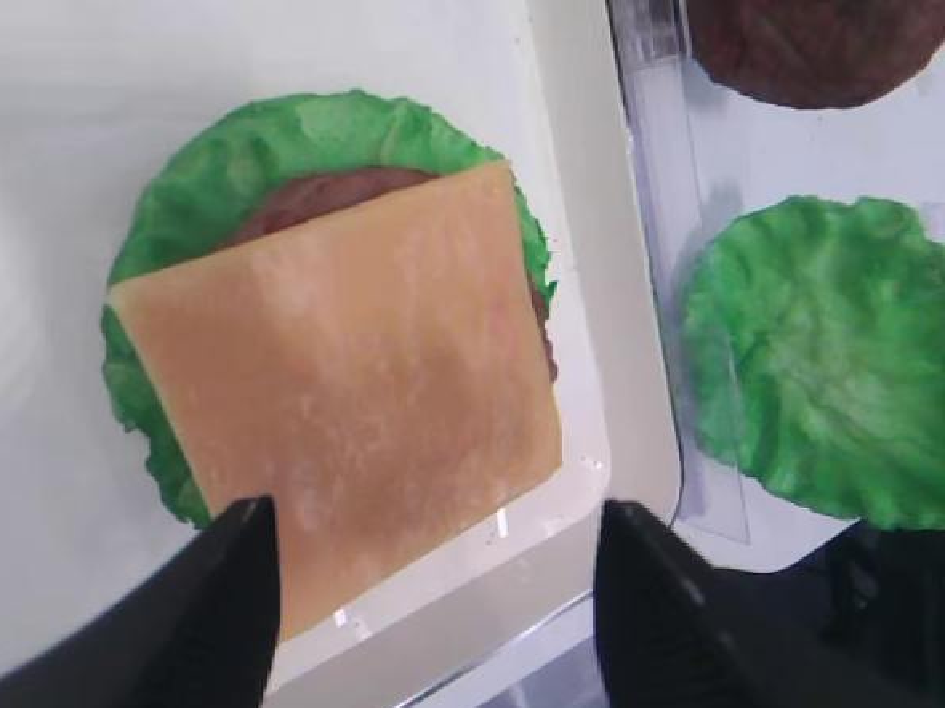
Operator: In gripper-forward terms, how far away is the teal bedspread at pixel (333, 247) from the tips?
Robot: The camera can't see the teal bedspread from here.
